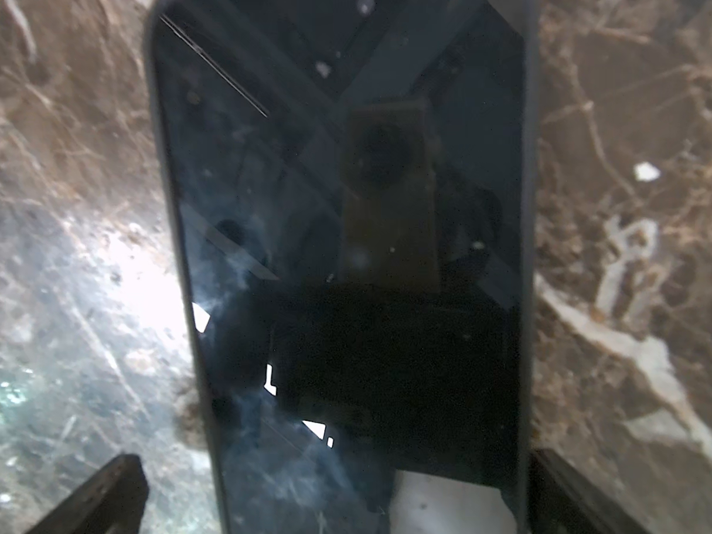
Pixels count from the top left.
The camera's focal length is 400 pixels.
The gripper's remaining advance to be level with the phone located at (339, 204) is 22mm.
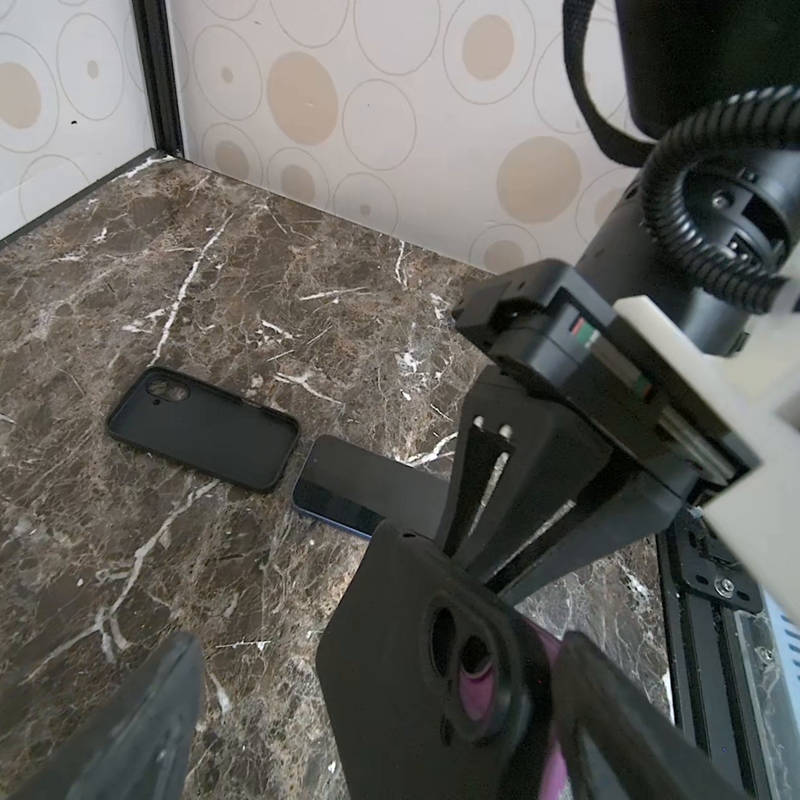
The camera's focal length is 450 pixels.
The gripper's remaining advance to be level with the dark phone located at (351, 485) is 240mm.
